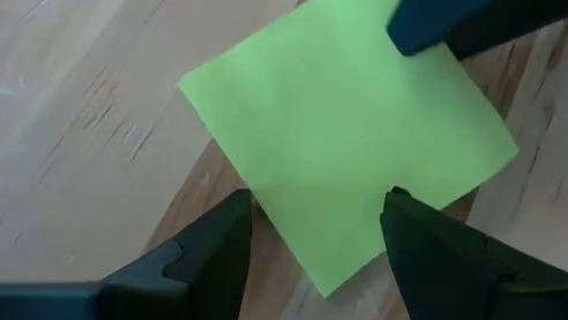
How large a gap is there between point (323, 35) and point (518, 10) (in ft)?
0.169

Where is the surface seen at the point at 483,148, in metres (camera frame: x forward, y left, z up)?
(0.116, -0.062, 0.004)

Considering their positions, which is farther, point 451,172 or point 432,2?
point 451,172

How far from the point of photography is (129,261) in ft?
0.321

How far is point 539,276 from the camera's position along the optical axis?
6.1 cm

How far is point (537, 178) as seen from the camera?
13.2 centimetres

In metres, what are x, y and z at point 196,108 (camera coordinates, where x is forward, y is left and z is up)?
(0.106, 0.025, 0.015)

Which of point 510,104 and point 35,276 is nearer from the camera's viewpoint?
point 35,276

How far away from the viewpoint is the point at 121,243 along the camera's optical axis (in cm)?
9.8

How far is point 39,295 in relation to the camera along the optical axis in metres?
0.036

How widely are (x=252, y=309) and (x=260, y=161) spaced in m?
0.041

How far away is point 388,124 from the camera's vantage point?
0.367ft

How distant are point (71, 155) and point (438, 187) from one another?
103 millimetres

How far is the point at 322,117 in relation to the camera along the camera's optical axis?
0.110m

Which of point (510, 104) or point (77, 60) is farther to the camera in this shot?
point (510, 104)

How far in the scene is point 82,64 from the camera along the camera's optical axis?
0.100 metres

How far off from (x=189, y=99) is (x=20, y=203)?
4.9cm
